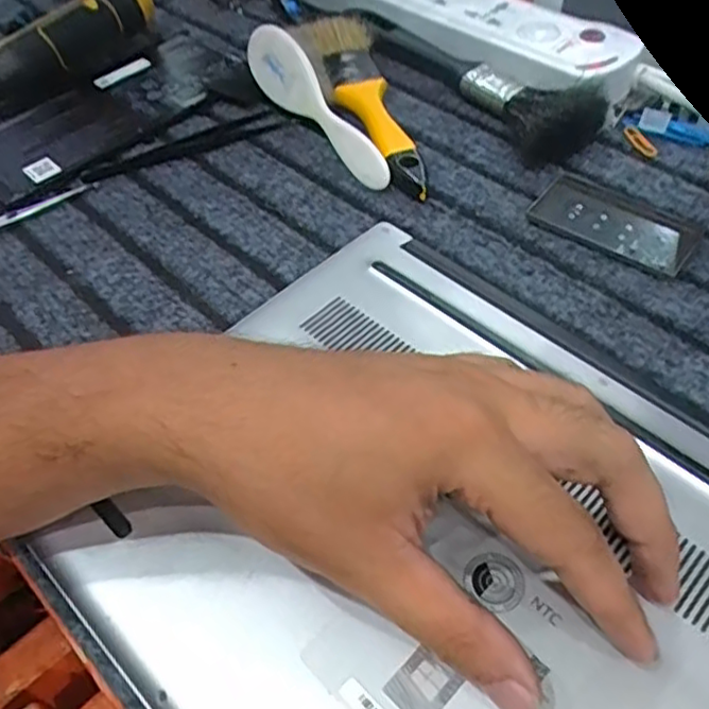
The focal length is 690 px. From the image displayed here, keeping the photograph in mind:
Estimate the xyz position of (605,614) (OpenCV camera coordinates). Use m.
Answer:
(0.071, 0.073, 0.193)

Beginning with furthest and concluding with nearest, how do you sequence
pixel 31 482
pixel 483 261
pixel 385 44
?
pixel 385 44
pixel 483 261
pixel 31 482

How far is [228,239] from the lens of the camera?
14.35 inches

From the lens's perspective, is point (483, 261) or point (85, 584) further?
point (483, 261)

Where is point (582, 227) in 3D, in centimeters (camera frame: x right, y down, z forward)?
(11.9, -6.6, 35.8)

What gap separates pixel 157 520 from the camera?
0.244 metres

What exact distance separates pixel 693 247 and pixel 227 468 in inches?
10.68

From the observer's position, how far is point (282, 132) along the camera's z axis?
0.430m

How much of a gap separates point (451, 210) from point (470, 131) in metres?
0.082

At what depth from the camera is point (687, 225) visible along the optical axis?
35.7cm

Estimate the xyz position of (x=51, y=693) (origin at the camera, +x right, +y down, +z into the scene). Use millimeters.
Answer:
(-115, 128, 259)

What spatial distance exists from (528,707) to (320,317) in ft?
0.565

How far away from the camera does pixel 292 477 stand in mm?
188

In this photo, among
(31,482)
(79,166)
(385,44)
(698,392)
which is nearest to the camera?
(31,482)

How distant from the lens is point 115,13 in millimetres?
459

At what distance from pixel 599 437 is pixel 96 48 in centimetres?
42.2

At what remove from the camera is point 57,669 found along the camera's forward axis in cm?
25.7

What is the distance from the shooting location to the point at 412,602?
0.624 feet

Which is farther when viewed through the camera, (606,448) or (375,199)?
(375,199)

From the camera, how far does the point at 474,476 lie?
0.181 metres

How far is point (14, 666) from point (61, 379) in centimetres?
12.2

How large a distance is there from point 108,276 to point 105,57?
0.669ft

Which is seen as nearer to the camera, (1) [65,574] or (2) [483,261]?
(1) [65,574]
